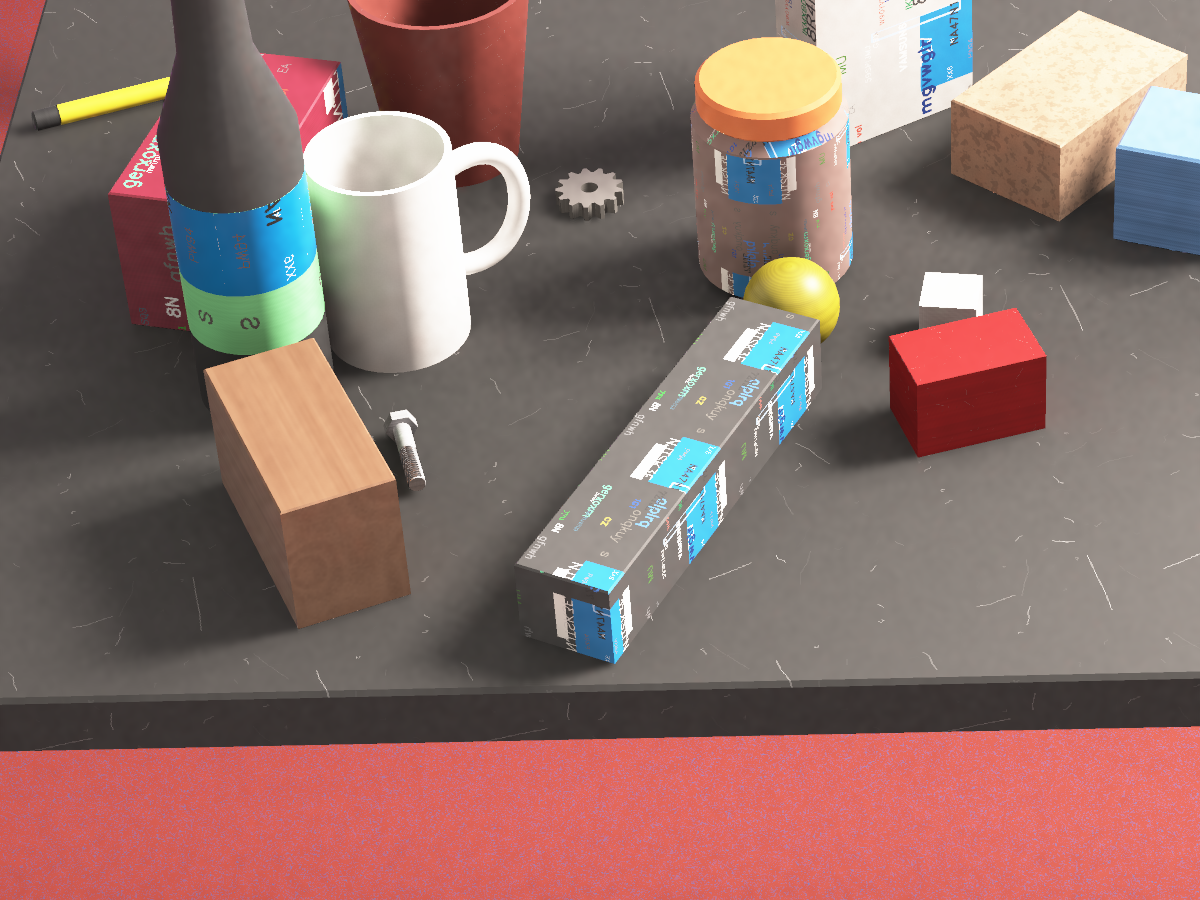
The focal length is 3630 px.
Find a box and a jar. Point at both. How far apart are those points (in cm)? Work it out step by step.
Box: pixel (668, 480), depth ≈ 148.6 cm
Jar: pixel (770, 160), depth ≈ 158.2 cm
Gap across the image ≈ 14.6 cm
Depth gap = 158.2 − 148.6 = 9.6 cm
Total distance = √(gap across the image² + depth gap²) = √(14.6² + 9.6²) = 17.5 cm
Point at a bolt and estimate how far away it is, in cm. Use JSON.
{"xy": [406, 446], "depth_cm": 156.1}
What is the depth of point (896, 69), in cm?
171.9
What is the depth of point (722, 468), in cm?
150.8
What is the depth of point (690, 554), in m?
1.501
